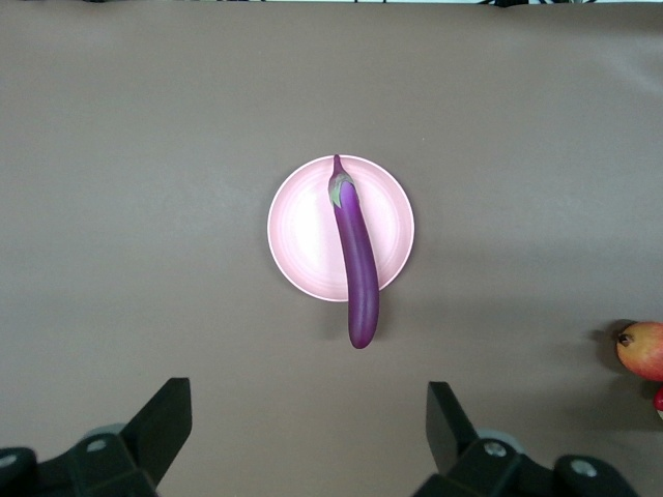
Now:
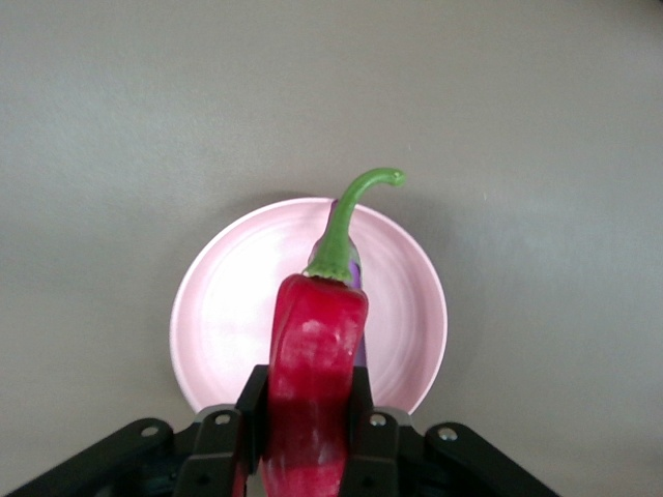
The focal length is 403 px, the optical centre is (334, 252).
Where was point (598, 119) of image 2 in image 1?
[484, 83]
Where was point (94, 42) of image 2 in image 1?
[215, 109]
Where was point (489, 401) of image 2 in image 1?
[458, 263]
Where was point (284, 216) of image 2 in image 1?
[314, 171]
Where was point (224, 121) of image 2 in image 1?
[278, 132]
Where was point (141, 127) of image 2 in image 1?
[240, 143]
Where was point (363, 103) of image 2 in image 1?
[345, 106]
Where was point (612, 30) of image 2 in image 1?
[478, 34]
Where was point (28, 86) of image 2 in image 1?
[190, 136]
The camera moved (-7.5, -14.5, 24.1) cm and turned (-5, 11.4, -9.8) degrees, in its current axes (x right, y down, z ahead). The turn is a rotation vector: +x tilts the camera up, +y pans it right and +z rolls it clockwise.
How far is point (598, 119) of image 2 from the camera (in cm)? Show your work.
Same point in image 1: (484, 83)
Lens distortion: small
Without the rotation = (484, 83) rotated by (5, -11.4, 9.8) degrees = (430, 73)
Shift in x = 430 - 598 = -168 px
Pixels from centre = 430 - 334 = 96 px
Depth = (focal length × move right - pixels from centre × move ahead) / shift = (403 × (-7.5) - 96 × 24.1) / (-168) = (-3022.5 - 2313.6) / (-168) = -5336.1 / (-168) = 31.8 cm
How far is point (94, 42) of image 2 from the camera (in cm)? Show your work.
Same point in image 1: (215, 109)
Lens distortion: small
Without the rotation = (215, 109) rotated by (5, -11.4, 9.8) degrees = (148, 27)
Shift in x = 148 - 94 = 54 px
Pixels from centre = 148 - 334 = -186 px
Depth = (focal length × move right - pixels from centre × move ahead) / shift = (403 × (-7.5) - (-186) × 24.1) / 54 = (-3022.5 - (-4482.6)) / 54 = 1460.1 / 54 = 27.0 cm
